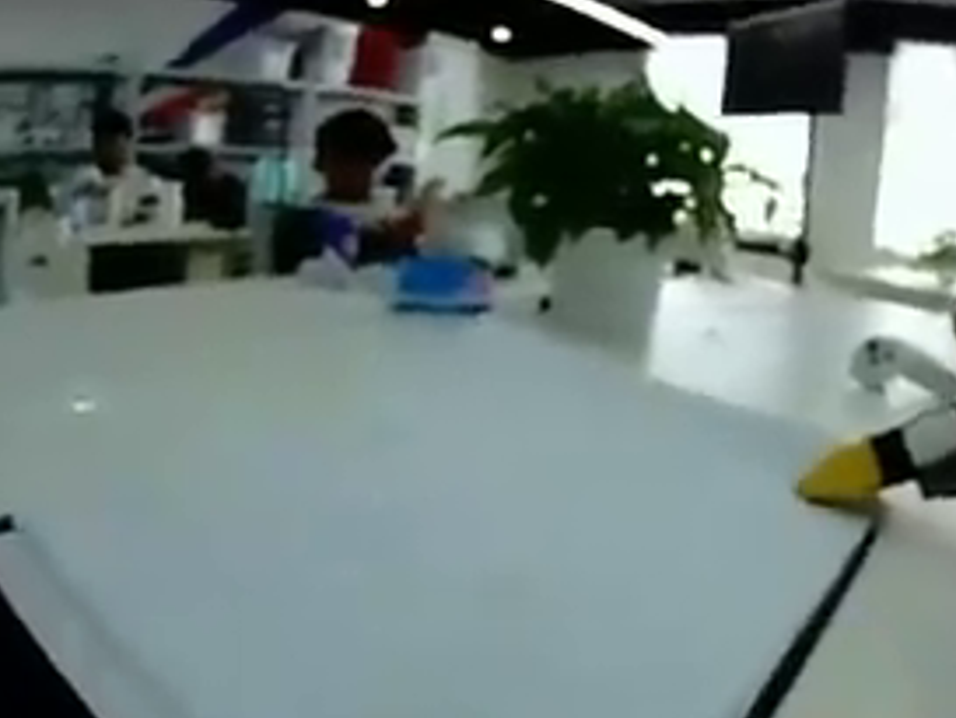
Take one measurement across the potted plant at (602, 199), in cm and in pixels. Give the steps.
Physical size ≈ 26.4 cm
Opposite edges: (522, 248), (721, 129)
Size in pixels = √((721 − 522)² + (248 − 129)²) = 232 px
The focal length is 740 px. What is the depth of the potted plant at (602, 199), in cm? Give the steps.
Depth = focal length × physical size / size in pixels = 740 × 26.4 / 232 = 84.2 cm
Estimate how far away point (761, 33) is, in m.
2.068
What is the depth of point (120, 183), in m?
2.854
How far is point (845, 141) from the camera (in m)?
4.789
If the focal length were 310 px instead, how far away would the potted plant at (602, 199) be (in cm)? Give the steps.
Depth = focal length × physical size / size in pixels = 310 × 26.4 / 232 = 35.3 cm
